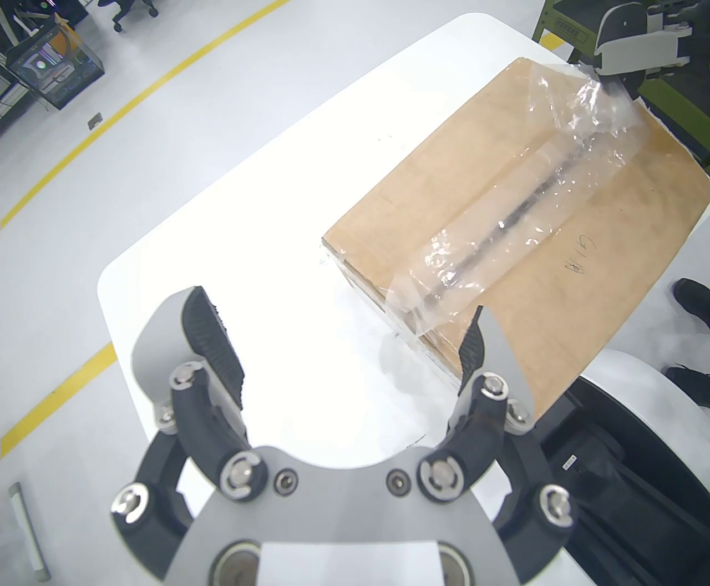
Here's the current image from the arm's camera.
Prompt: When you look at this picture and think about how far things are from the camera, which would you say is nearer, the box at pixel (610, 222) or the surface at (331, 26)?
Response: The box at pixel (610, 222)

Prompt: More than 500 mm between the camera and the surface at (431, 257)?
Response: No

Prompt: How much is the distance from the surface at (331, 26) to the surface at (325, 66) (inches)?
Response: Around 14.4 in

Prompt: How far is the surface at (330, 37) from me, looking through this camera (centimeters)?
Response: Around 149.6 cm

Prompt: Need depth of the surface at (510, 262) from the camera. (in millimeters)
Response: Around 224 mm

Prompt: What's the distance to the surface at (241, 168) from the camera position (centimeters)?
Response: Around 52.1 cm

